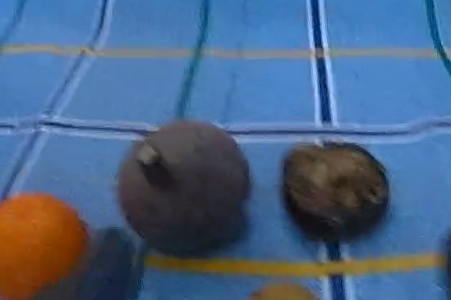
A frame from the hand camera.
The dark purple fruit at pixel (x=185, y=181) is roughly 0.049 m across.
